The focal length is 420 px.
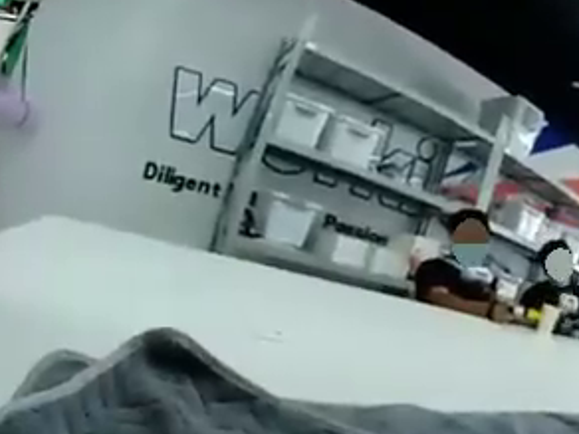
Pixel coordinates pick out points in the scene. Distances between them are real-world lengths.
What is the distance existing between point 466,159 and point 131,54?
269.9 centimetres

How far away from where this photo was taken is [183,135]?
265.8 cm

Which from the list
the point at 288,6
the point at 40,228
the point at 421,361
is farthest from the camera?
the point at 288,6

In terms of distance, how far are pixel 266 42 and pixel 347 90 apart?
663 mm

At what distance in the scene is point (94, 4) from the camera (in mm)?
2254

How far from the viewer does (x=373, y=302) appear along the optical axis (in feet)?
3.286

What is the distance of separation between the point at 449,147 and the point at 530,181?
0.794m

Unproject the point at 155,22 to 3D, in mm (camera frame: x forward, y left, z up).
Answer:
(2466, 938, 1282)

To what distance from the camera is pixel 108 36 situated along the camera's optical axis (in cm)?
235.1

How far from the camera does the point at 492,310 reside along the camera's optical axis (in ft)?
4.555

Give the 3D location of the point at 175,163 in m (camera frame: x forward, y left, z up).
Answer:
(2.664, 0.750, 0.361)

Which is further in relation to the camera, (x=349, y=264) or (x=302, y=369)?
(x=349, y=264)

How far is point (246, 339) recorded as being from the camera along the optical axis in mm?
469

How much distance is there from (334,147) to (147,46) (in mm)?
1415

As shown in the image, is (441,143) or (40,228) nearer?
(40,228)

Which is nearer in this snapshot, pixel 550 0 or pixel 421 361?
pixel 421 361

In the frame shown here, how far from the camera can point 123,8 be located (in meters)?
2.352

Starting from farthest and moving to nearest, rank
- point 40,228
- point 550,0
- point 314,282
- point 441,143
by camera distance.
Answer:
point 441,143 → point 550,0 → point 314,282 → point 40,228

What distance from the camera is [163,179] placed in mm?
2645

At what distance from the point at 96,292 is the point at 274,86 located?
7.789ft

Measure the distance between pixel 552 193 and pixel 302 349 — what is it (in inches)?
142.35

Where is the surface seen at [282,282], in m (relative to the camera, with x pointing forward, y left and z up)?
(0.947, 0.017, -0.146)

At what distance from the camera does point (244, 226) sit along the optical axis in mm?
2463
